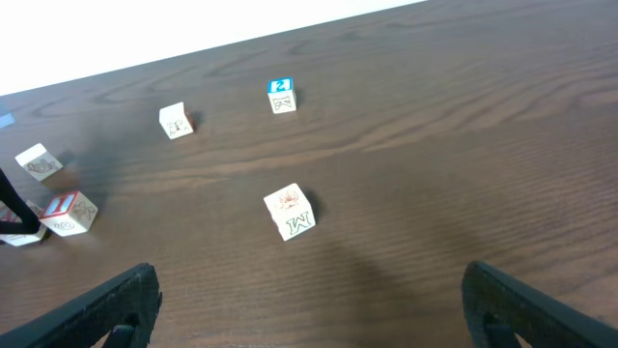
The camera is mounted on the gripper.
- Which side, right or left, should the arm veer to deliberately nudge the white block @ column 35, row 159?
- Left.
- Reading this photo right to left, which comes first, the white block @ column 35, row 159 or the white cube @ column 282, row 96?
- The white cube.
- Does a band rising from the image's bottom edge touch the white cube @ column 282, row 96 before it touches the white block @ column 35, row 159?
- No.
